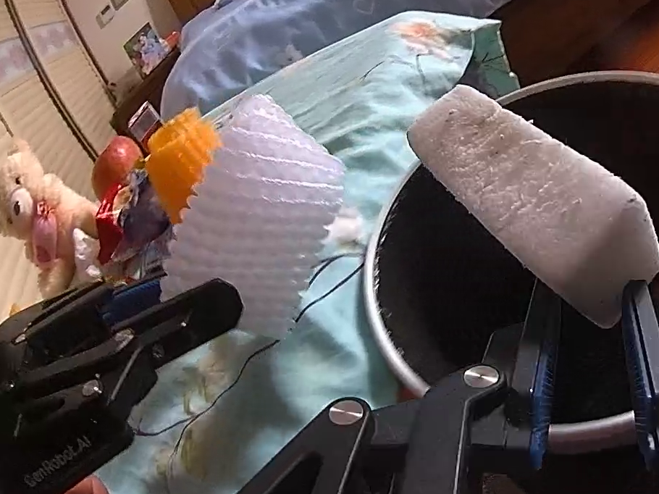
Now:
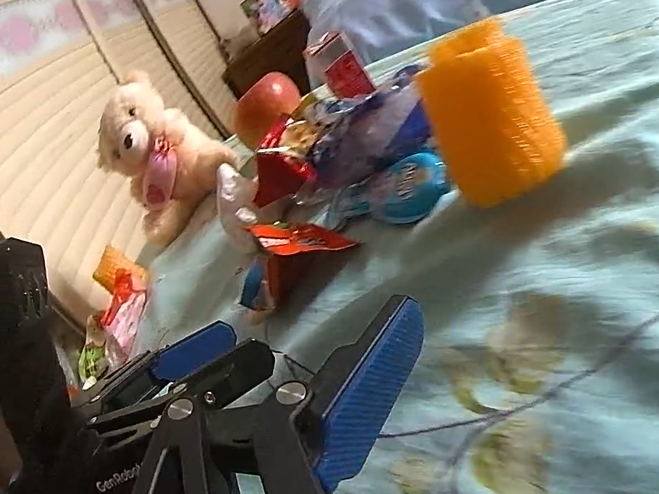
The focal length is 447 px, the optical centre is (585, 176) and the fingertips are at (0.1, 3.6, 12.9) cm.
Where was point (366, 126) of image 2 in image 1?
[150, 195]
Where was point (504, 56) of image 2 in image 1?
[186, 145]
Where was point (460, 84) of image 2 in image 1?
[161, 173]
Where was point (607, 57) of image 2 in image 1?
[326, 111]
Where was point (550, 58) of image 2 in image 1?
[295, 113]
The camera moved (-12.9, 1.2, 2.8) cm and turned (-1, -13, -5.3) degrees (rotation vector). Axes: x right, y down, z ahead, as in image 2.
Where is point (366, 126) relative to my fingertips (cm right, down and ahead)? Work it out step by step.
Match in image 1: (150, 195)
Lens distortion: too large to triangulate
Depth by eye ≈ 23.8 cm
Right of the camera ≈ -12.8 cm
Down from the camera ≈ -2.9 cm
From the fingertips = (right, down, depth) - fingertips = (-12.8, -2.9, 23.8) - (0.1, 3.6, 12.9) = (-12.9, -6.5, 10.9) cm
Between the fingers? no
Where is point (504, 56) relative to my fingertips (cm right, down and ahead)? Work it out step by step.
Match in image 1: (186, 145)
Lens distortion: too large to triangulate
Depth by eye ≈ 17.5 cm
Right of the camera ≈ -3.3 cm
Down from the camera ≈ -4.8 cm
From the fingertips = (right, down, depth) - fingertips = (-3.3, -4.8, 17.5) - (0.1, 3.6, 12.9) = (-3.4, -8.4, 4.6) cm
Between the fingers? no
